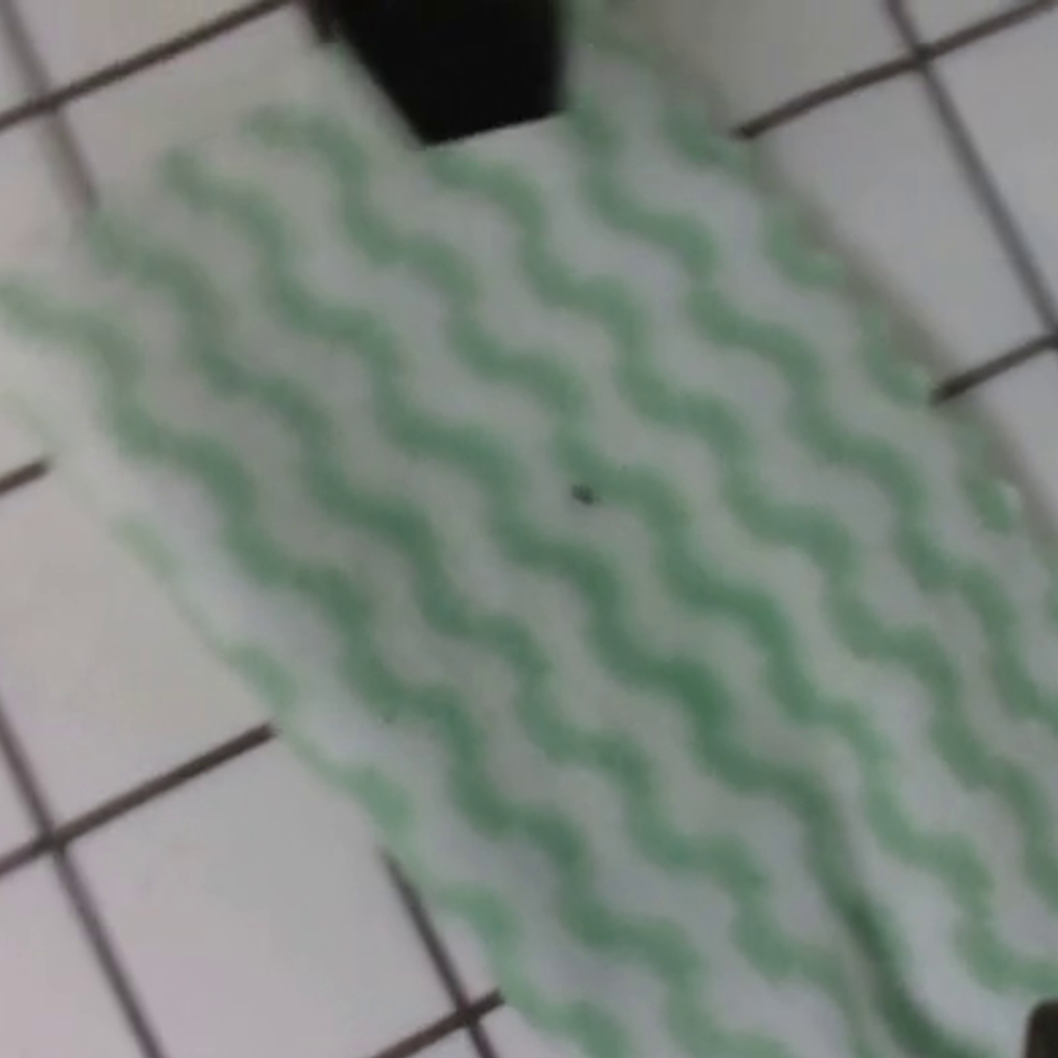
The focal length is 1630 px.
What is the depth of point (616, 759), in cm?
23.0
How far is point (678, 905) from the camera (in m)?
0.228
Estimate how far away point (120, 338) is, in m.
0.233
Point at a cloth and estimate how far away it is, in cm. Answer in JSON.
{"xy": [514, 443], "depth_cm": 23.4}
